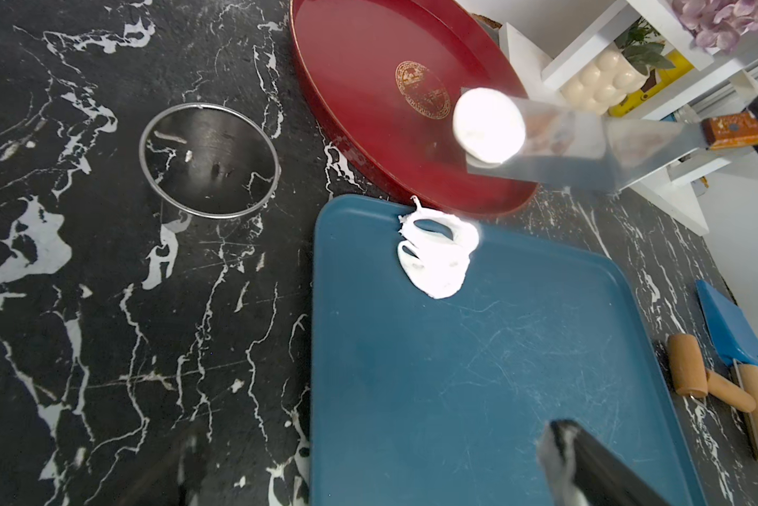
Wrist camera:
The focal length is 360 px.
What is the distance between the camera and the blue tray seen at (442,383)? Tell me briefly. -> Maybe 25.2 cm.
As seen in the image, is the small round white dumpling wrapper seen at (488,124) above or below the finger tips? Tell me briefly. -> The small round white dumpling wrapper seen at (488,124) appears above the finger tips in the image.
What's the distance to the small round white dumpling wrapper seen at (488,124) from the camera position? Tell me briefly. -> Depth: 27.6 cm.
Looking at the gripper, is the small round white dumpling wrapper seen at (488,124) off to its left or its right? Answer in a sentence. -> For the small round white dumpling wrapper seen at (488,124), it's right.
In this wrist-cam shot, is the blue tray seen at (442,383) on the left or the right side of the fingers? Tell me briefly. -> Confirmed: right.
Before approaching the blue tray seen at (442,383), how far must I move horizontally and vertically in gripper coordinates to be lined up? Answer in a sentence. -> The alignment correction needed for the blue tray seen at (442,383) in the tool frame is 4.4 cm to the right and 11.2 cm down.
